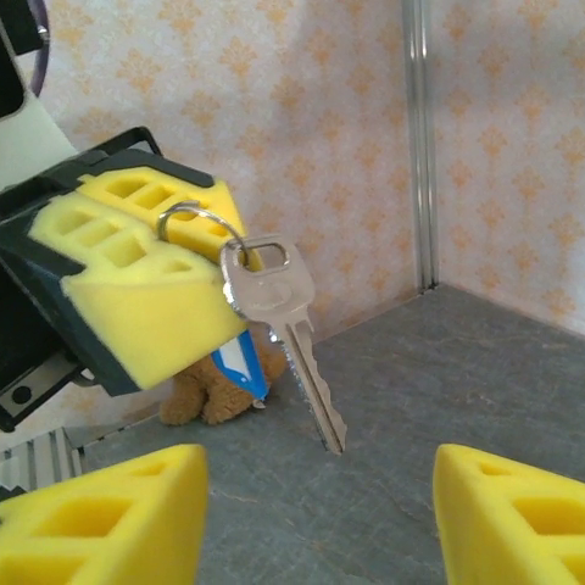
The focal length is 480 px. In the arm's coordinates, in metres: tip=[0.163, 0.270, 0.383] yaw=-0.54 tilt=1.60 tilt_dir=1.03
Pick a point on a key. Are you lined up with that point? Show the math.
Key: pixel (287, 329)
Spot straight below the gripper: below the picture
Gap right in the picture ≈ -0.005 m
Gap up in the picture ≈ 0.022 m
Picture right, in the arm's axes = (cos(yaw), sin(yaw)) = (cos(-0.54), sin(-0.54)) = (0.858, -0.514)
Picture up, in the arm's axes = (-sin(yaw), cos(yaw)) = (0.514, 0.858)
Move = gap right × picture right + gap up × picture up = -0.005 × (0.858, -0.514) + 0.022 × (0.514, 0.858) = (0.007, 0.021) m
Goal = tip + move = (0.163, 0.270) + (0.007, 0.021) = (0.170, 0.291) m
Distance to move = √(0.007² + 0.021²) = 0.022 m
Lined up (within 0.02 m)? 0.022 ≥ 0.02, so no
